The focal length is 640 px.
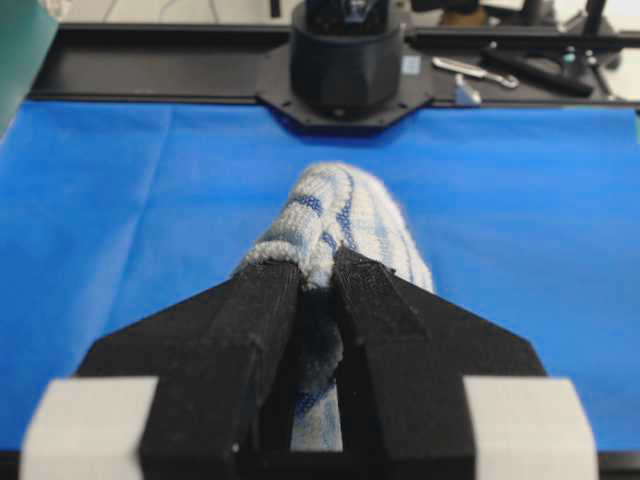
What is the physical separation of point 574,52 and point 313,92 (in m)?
0.399

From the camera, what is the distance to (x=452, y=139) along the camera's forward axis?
70.3cm

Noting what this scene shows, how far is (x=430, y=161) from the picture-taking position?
2.214ft

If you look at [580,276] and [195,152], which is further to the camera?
[195,152]

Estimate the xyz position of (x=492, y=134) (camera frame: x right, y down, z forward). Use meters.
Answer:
(0.205, -0.113, 0.709)

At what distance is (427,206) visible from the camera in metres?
0.623

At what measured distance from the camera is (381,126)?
2.300ft

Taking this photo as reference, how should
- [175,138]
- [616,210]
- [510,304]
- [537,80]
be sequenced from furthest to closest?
1. [537,80]
2. [175,138]
3. [616,210]
4. [510,304]

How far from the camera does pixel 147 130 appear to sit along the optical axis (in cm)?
72.1

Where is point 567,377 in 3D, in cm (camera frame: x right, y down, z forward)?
(19.6, 10.7, 48.1)

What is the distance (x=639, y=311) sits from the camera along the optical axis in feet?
1.728

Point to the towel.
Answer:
(345, 215)

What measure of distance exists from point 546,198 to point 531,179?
3.1 centimetres

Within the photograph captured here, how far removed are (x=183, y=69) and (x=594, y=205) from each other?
1.735ft

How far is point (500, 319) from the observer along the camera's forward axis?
1.712 ft

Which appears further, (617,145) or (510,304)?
(617,145)

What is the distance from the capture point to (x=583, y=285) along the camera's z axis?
0.548 metres

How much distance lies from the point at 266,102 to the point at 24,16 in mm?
351
